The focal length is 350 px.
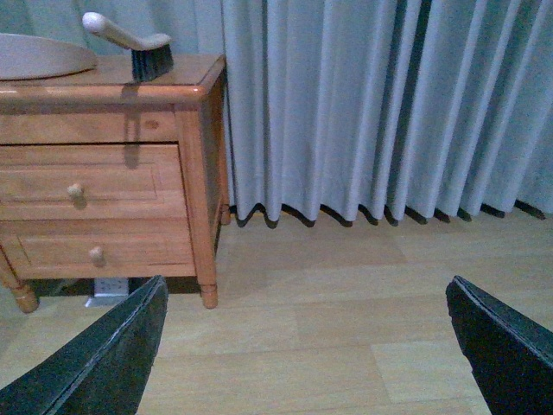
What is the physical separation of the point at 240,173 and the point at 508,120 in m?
0.77

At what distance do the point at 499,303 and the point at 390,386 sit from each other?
67.3 centimetres

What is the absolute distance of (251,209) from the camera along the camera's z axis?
1084 mm

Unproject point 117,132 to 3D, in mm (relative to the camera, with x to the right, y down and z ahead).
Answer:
(-263, -131, 566)

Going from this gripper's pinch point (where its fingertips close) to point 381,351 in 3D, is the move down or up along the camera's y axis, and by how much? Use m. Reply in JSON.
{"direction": "down", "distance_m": 0.275}

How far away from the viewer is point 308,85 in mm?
869

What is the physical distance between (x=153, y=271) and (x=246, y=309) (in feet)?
0.82

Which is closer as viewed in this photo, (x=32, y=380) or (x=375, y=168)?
(x=32, y=380)

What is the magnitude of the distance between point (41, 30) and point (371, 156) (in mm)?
896

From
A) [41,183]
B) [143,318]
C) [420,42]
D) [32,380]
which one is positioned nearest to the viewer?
[32,380]

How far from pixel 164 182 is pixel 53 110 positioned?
0.20 metres

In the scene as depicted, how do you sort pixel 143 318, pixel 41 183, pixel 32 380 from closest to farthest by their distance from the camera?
pixel 32 380 < pixel 143 318 < pixel 41 183

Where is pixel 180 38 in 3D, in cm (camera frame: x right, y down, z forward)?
(-23.8, -42.6, 84.0)

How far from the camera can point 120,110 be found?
1.784ft

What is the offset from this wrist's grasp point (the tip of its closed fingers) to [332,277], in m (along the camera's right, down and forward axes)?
(0.142, 0.156, 0.828)

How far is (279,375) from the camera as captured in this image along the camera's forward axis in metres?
0.68

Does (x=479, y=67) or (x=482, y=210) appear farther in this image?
(x=482, y=210)

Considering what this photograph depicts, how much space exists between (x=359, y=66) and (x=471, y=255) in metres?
0.63

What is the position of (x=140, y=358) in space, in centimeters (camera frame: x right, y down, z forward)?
(-3.4, 3.7, 8.5)

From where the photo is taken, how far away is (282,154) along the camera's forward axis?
3.125 feet

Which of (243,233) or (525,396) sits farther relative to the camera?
(243,233)

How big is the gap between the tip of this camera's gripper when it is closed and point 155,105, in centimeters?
52.3

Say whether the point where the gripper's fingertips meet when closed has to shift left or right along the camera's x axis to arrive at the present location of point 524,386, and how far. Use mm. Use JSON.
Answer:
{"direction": "right", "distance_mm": 45}

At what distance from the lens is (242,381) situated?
2.184 ft

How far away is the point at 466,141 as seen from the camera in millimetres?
962

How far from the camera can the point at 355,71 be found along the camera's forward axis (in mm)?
870

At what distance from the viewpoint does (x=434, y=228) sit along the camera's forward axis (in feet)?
3.68
